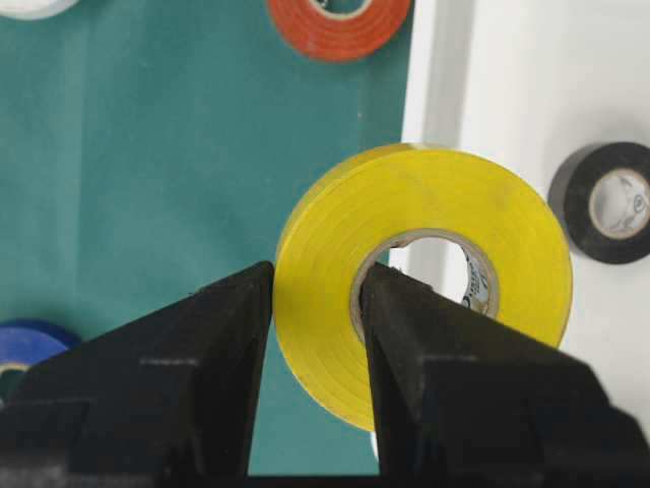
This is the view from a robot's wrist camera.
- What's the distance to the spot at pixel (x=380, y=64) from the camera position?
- ~340 mm
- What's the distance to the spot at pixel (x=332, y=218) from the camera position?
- ~139 mm
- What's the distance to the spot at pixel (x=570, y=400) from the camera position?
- ~79 mm
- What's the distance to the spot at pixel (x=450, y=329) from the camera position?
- ~100 mm
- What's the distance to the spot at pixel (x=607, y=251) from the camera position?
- ~351 mm
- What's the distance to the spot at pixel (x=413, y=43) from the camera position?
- ~303 mm
